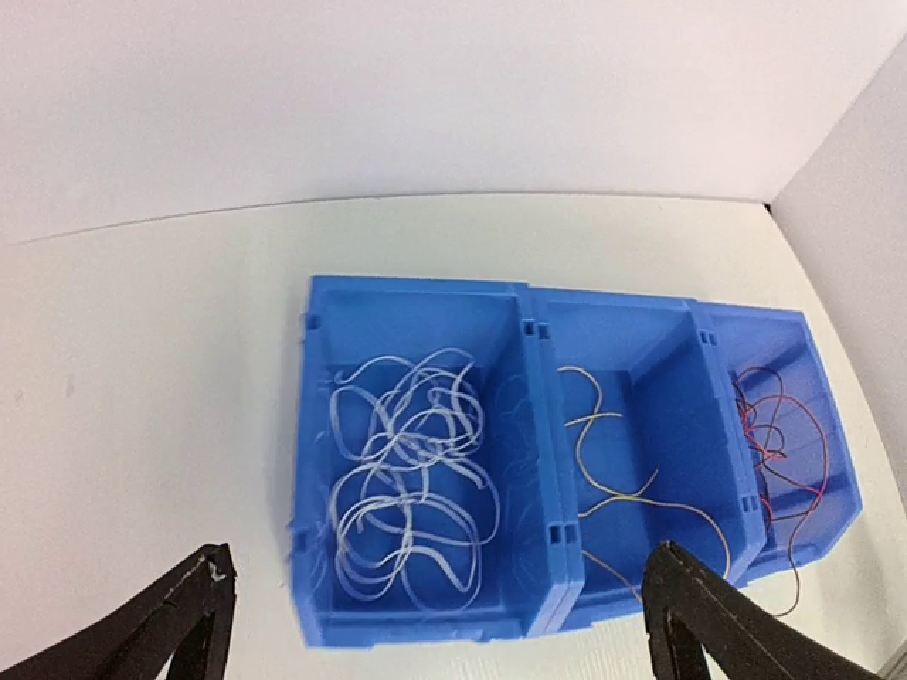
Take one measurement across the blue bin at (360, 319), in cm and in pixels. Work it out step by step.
Real span ≈ 15.0 cm
Opposite edges: (297, 460), (555, 470)
Span in the image = √((555 - 297)² + (470 - 460)²) = 258 px
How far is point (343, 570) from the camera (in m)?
0.324
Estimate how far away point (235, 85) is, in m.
0.352
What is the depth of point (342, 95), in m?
0.390
